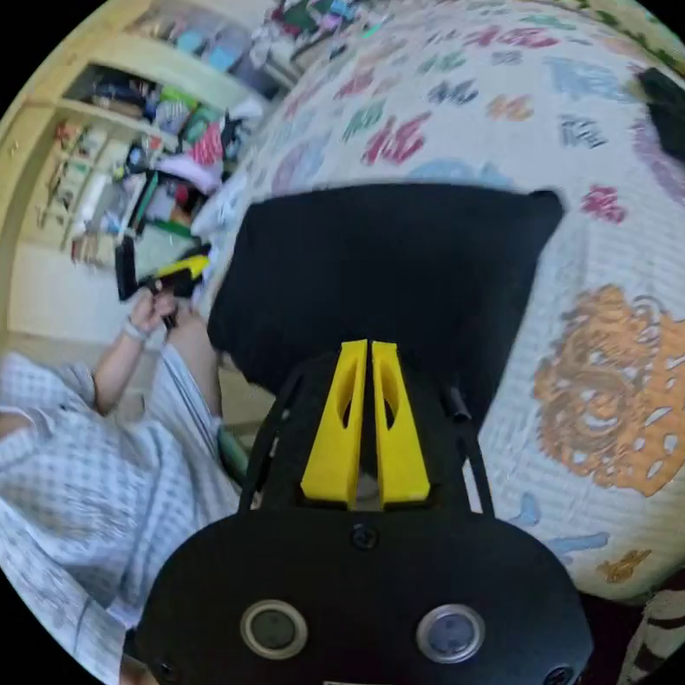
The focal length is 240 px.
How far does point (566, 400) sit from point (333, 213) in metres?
0.35

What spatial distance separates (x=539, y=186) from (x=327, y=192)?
29.5 cm

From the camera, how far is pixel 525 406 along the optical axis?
5.98 inches

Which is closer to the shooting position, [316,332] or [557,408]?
[557,408]

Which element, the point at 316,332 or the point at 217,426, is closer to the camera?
the point at 316,332

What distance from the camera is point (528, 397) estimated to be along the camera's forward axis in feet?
0.50

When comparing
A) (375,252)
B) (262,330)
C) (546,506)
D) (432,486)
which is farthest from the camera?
(262,330)

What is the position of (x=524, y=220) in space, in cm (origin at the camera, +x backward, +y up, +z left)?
(-16.6, 11.4, -16.2)

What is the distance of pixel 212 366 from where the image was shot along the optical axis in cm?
54.4

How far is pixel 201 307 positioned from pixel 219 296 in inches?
4.61

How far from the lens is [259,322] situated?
0.40 m

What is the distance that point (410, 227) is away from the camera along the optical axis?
0.24 metres

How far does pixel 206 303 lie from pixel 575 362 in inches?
27.81

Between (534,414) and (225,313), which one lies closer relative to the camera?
(534,414)

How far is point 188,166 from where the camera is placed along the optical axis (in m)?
0.88

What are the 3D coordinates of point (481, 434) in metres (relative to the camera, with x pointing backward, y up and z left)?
(-0.170, -0.076, -0.114)

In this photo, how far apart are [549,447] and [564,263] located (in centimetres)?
15.3

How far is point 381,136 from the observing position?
0.29m

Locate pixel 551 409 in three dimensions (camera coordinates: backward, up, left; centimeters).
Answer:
(-13.8, -5.1, -16.0)

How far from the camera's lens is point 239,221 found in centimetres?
56.3

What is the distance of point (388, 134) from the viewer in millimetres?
284

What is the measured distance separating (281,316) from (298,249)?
0.11 meters

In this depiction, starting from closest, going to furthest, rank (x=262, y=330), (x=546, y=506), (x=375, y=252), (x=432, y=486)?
(x=432, y=486), (x=546, y=506), (x=375, y=252), (x=262, y=330)
